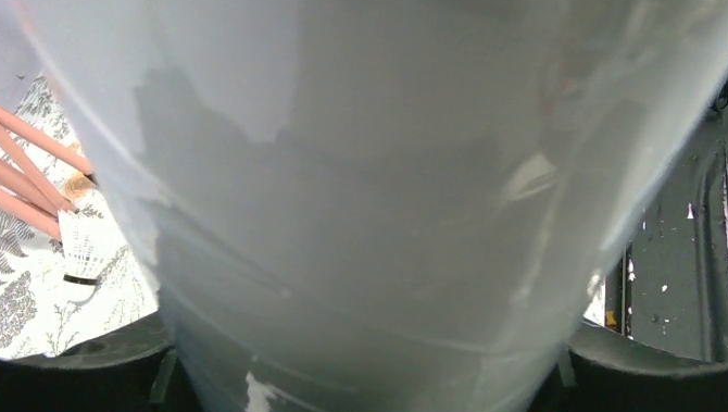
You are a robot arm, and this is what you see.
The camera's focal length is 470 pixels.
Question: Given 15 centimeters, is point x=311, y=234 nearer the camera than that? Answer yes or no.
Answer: Yes

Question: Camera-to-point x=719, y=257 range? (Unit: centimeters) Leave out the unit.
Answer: 30

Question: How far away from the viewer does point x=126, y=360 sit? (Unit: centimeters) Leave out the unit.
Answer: 7

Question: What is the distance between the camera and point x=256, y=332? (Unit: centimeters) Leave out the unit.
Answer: 7

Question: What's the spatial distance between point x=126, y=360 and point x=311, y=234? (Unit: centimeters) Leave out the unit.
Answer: 3

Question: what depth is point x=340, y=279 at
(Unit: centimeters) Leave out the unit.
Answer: 6

